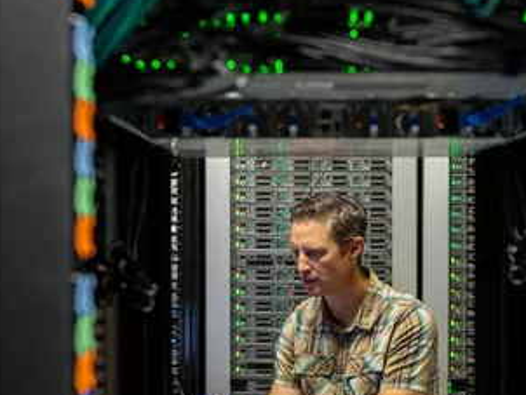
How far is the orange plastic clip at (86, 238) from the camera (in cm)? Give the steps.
Edge pixels: (84, 216), (84, 260)
Actual size ≈ 4.4 cm
Size in pixels = 260 − 216 = 44 px
Focal length ≈ 880 px
Depth = focal length × actual size ÷ size in pixels = 880 × 4.4 ÷ 44 = 88.0 cm
